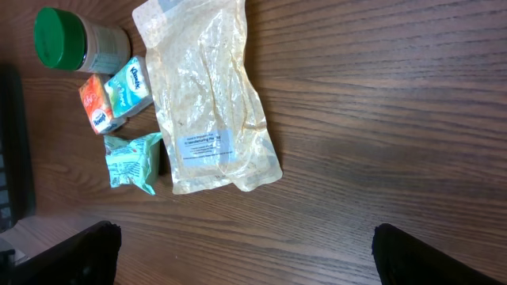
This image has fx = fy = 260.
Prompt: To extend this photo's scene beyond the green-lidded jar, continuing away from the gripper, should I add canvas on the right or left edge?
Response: left

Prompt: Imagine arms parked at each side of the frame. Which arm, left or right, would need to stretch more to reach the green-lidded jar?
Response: right

